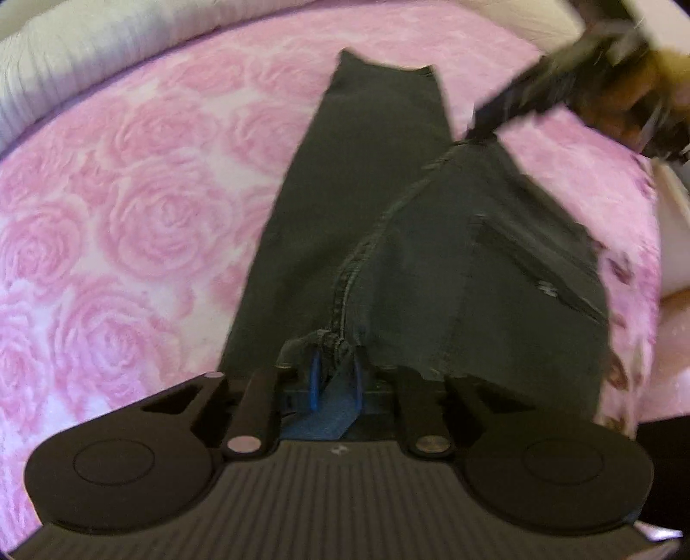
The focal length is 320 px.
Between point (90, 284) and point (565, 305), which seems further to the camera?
point (565, 305)

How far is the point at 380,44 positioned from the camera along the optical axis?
455 mm

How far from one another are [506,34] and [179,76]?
0.948 metres

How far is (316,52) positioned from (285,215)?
33.3 cm

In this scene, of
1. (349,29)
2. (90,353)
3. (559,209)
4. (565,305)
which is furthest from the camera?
(349,29)

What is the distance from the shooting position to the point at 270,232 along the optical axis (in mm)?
250

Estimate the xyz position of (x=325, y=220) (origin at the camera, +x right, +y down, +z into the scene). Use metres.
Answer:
(-0.013, -0.050, 0.259)

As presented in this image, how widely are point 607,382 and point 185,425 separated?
0.358m

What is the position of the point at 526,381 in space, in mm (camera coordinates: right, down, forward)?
(144, 78, 212)

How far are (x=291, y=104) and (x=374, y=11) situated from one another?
482mm

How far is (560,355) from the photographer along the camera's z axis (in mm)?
224

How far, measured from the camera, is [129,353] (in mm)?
196

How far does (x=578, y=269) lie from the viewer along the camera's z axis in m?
0.264

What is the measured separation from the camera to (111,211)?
23.5cm

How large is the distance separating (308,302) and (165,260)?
4.80 inches

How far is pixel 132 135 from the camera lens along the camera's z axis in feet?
0.909

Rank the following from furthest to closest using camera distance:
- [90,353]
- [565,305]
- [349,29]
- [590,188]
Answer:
[349,29] → [590,188] → [565,305] → [90,353]

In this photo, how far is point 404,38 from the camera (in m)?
0.490

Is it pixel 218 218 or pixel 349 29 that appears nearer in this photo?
pixel 218 218

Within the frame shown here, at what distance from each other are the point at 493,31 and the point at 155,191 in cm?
99.9

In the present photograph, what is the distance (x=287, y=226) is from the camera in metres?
0.253

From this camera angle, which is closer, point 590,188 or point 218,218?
point 218,218

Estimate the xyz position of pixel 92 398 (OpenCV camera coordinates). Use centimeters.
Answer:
(-18.7, 8.8, 17.6)
